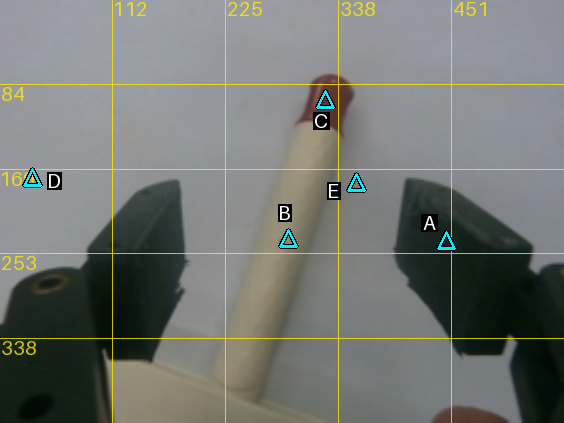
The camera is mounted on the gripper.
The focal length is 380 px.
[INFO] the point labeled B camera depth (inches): 6.6
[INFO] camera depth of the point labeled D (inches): 7.6
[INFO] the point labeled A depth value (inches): 3.2
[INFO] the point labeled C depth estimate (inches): 7.4
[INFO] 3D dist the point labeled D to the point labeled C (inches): 6.2
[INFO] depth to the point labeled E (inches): 7.5
